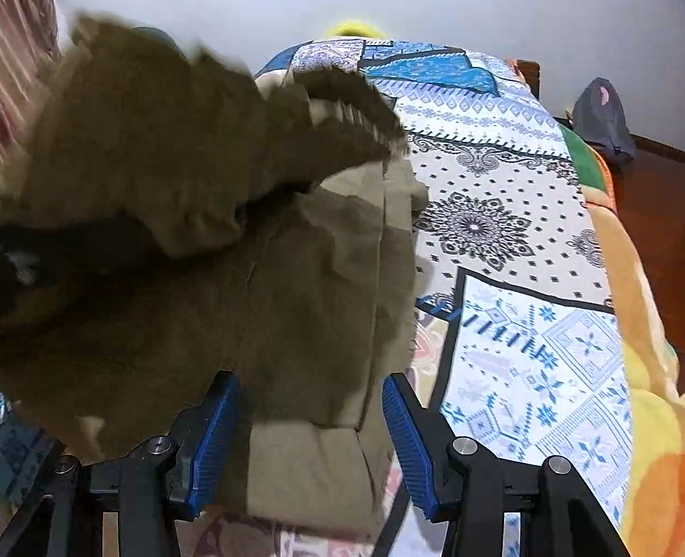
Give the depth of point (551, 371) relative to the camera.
16.5 centimetres
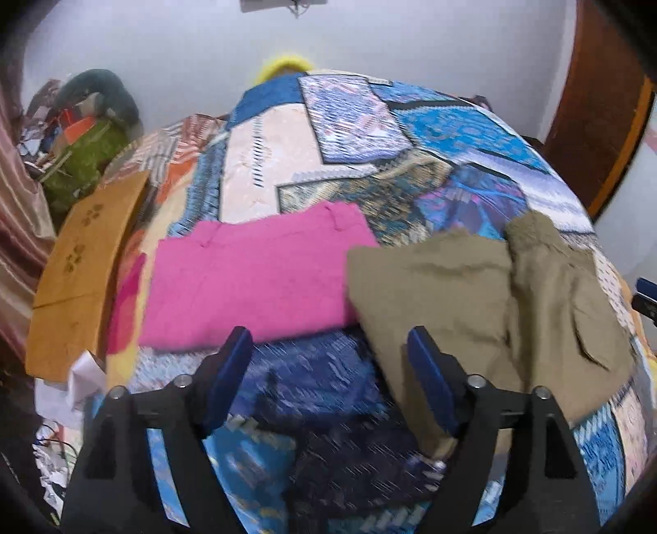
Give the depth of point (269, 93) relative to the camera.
47.8 centimetres
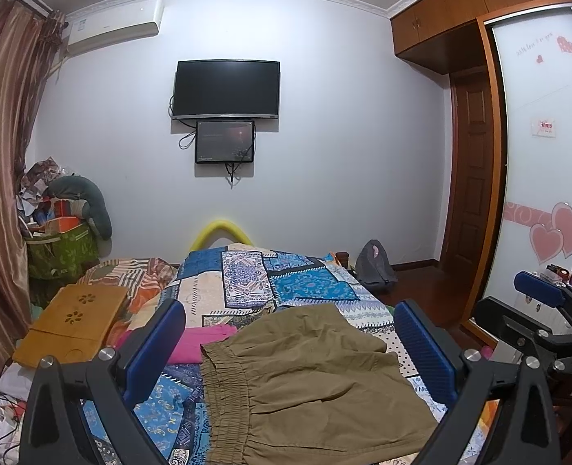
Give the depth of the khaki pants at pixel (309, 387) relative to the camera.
35.2 centimetres
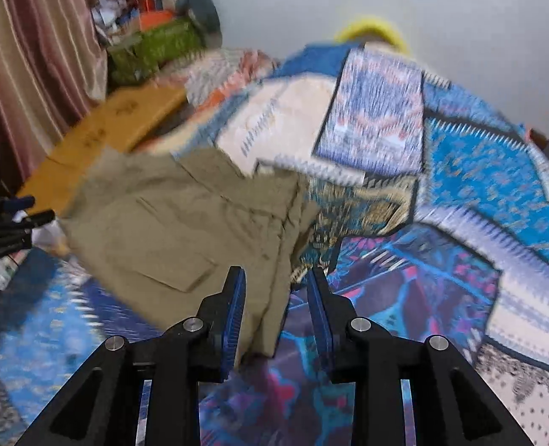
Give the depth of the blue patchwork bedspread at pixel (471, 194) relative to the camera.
23.8 centimetres
